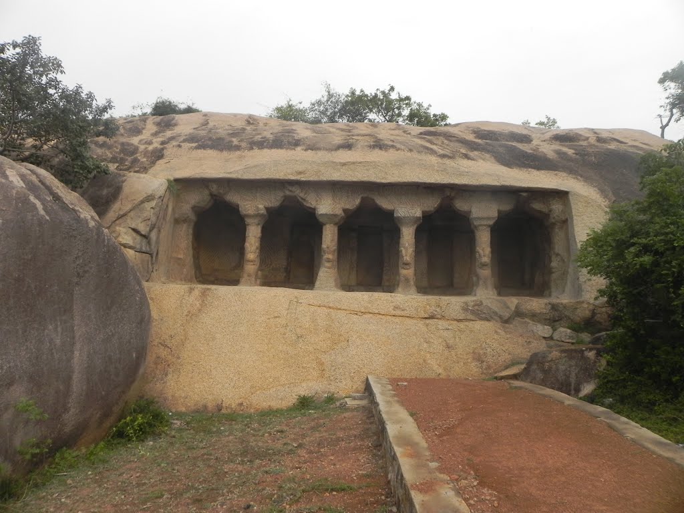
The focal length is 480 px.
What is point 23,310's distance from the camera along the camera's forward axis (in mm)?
4766

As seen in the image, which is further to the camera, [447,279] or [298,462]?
[447,279]

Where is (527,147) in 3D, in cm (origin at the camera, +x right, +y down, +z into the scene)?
(473, -277, 1222)

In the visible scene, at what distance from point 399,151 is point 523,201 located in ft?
10.3

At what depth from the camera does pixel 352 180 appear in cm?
1079

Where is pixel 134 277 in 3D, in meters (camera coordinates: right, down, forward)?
(-2.85, 0.29, 6.59)

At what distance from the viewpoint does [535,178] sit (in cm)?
1113

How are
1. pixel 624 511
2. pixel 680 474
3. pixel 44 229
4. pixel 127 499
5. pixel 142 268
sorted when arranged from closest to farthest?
pixel 624 511, pixel 680 474, pixel 127 499, pixel 44 229, pixel 142 268

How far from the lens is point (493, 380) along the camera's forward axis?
7.70m

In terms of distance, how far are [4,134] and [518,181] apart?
10400 millimetres

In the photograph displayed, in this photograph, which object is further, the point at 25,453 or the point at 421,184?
the point at 421,184

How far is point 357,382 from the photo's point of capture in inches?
304

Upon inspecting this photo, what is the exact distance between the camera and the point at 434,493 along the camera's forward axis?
3.00 meters

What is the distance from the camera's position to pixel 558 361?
7.02m

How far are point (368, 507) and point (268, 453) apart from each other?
1.88 metres

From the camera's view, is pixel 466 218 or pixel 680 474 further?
pixel 466 218

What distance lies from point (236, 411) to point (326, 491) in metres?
3.70

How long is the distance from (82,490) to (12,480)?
2.04 ft

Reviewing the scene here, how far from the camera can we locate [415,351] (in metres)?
8.42

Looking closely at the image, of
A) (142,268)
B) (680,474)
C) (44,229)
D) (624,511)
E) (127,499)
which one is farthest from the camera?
(142,268)

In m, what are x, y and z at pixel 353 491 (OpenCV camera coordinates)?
(0.09, 1.82, 3.71)

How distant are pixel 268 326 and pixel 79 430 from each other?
367 centimetres

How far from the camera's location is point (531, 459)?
3.73 meters
